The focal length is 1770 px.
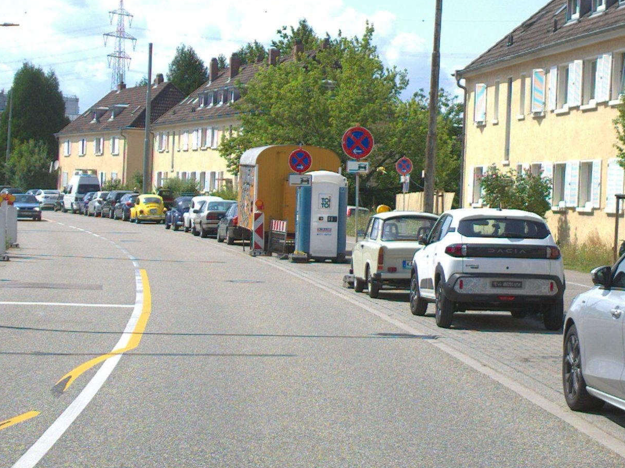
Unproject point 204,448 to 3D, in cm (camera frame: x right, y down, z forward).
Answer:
(-66, 131, 1090)

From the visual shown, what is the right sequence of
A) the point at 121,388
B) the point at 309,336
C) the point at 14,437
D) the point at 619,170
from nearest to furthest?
the point at 14,437 < the point at 121,388 < the point at 309,336 < the point at 619,170

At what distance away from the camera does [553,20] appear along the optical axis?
61691 millimetres

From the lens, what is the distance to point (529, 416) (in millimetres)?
12847

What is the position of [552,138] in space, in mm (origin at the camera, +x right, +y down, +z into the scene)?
(7539, -2990, 55662)

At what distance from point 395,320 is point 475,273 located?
1686 mm

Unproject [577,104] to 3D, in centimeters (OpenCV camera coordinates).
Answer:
(791, -387, 5305)

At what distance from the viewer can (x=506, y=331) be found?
20876 millimetres

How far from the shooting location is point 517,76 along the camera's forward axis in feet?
198

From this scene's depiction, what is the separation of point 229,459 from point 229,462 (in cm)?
5

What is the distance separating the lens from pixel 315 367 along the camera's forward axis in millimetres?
16166

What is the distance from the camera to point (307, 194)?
1927 inches

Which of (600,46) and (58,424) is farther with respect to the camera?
(600,46)

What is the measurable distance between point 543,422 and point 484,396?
1.65 m

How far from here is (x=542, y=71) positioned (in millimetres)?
57560

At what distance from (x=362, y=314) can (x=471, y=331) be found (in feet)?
11.2

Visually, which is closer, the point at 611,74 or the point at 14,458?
the point at 14,458

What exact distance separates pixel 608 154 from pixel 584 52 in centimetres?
413

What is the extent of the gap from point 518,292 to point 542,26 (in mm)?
41682

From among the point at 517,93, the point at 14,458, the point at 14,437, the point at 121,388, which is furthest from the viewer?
the point at 517,93

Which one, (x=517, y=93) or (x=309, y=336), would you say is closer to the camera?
(x=309, y=336)

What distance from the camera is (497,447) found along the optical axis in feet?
36.8

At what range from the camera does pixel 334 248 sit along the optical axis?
45316mm
